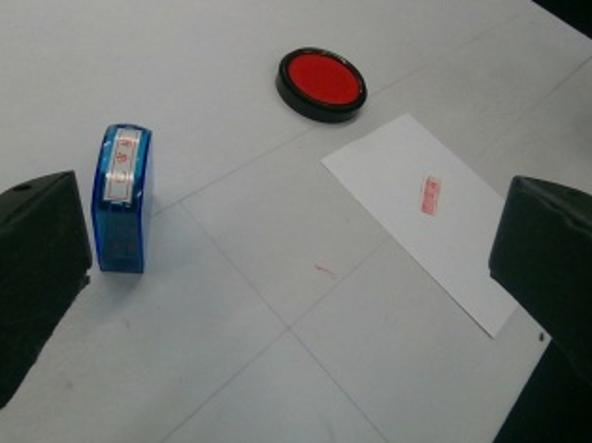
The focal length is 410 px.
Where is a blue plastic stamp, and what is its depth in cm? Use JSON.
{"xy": [121, 187], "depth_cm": 16.1}
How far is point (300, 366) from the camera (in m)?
0.20
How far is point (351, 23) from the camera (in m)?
0.38
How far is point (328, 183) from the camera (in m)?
0.27
